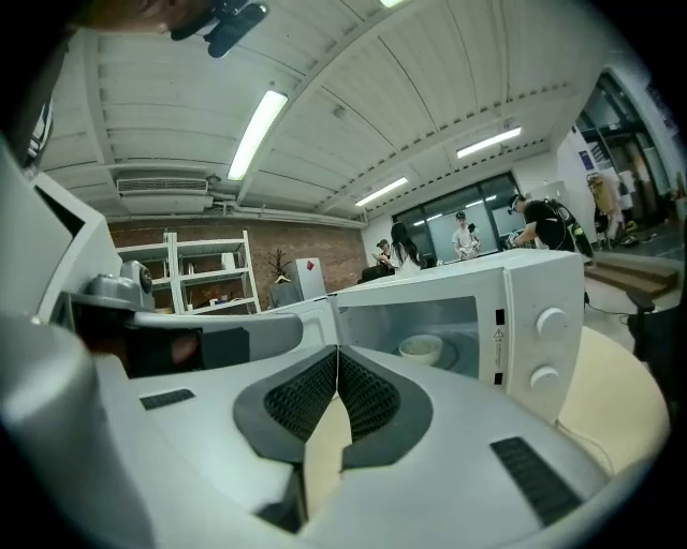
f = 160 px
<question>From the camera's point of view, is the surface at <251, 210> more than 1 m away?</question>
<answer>Yes</answer>
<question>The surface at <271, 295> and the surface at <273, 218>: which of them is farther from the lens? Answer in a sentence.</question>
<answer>Between the surface at <271, 295> and the surface at <273, 218>, the greater distance from the camera belongs to the surface at <273, 218>.</answer>
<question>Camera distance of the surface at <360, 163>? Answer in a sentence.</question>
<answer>By my estimate, the surface at <360, 163> is 2.56 m from the camera.</answer>
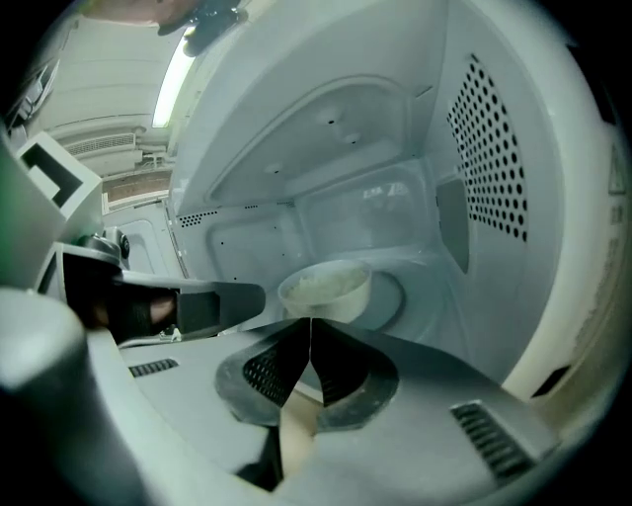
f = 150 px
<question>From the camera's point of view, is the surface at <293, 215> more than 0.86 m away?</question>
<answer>No</answer>
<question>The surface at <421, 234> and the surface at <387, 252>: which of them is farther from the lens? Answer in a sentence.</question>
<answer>Between the surface at <421, 234> and the surface at <387, 252>, the greater distance from the camera belongs to the surface at <387, 252>.</answer>
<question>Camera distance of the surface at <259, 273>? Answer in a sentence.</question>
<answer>By my estimate, the surface at <259, 273> is 0.27 m from the camera.</answer>
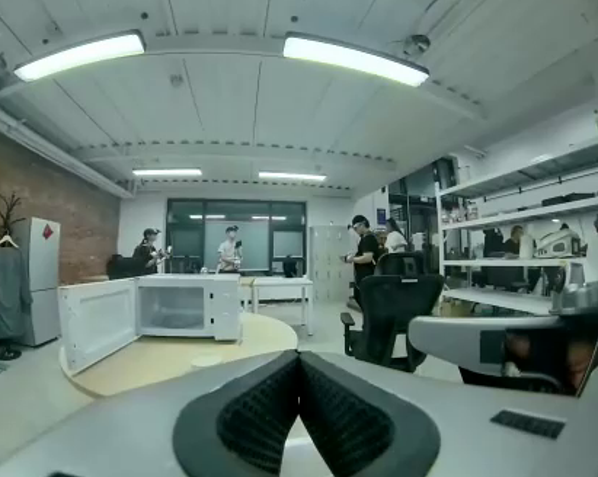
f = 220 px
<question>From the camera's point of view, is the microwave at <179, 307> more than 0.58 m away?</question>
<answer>Yes</answer>
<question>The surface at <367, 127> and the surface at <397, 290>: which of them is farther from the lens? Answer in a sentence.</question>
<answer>Between the surface at <367, 127> and the surface at <397, 290>, the greater distance from the camera belongs to the surface at <367, 127>.</answer>
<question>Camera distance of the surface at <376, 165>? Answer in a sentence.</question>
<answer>By my estimate, the surface at <376, 165> is 3.88 m from the camera.</answer>
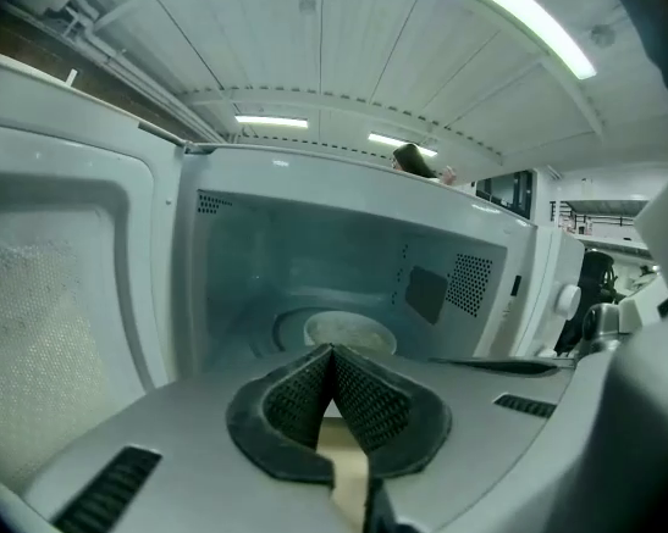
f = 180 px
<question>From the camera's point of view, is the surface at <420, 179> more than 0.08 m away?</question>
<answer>Yes</answer>
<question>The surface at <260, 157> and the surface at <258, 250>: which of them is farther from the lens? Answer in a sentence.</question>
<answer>Between the surface at <260, 157> and the surface at <258, 250>, the greater distance from the camera belongs to the surface at <258, 250>.</answer>
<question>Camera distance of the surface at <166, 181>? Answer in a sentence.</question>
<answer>By my estimate, the surface at <166, 181> is 0.09 m from the camera.</answer>
